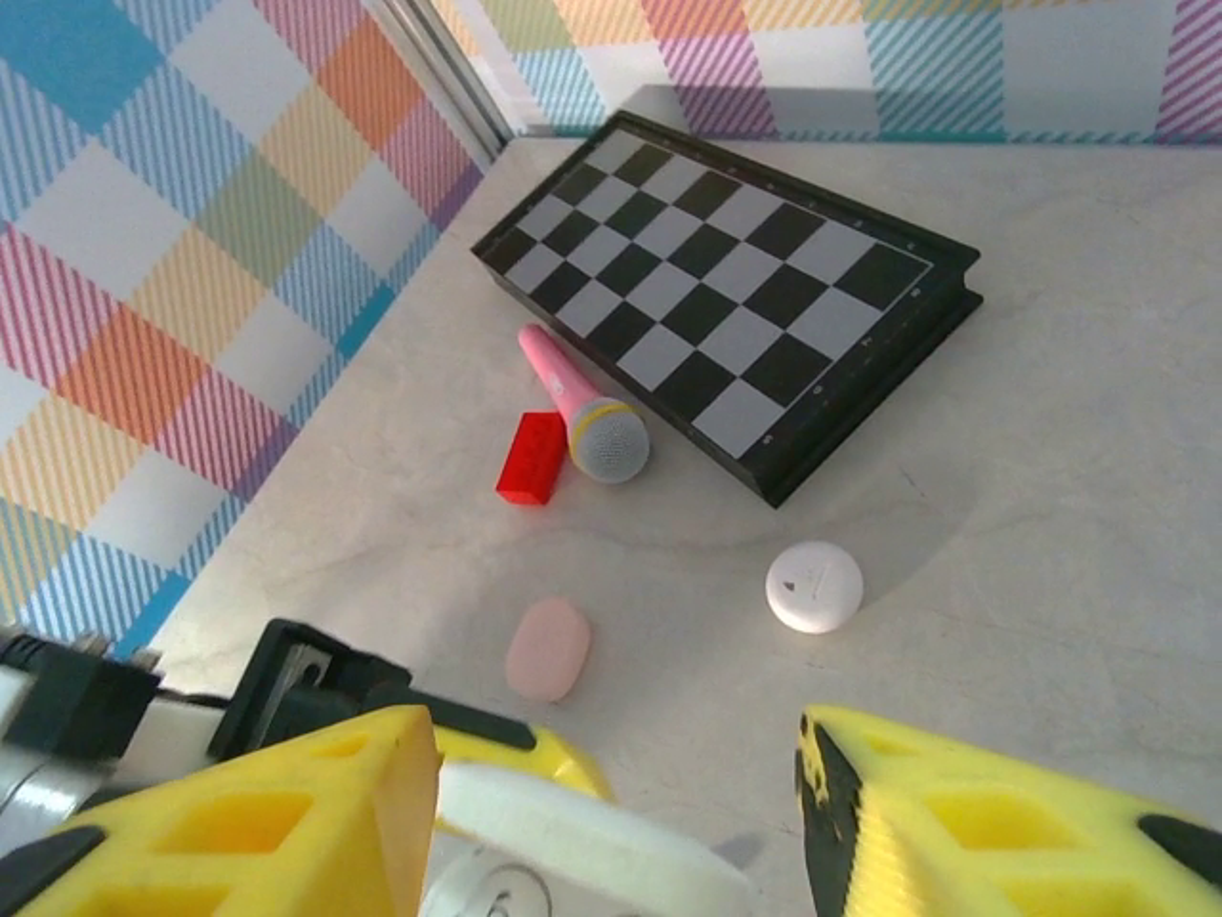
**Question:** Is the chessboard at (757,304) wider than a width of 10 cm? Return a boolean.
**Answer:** True

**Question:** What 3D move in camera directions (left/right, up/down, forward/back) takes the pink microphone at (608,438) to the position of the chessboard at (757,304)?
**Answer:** Right 9.3 cm; up 8.4 cm; forward 0.1 cm.

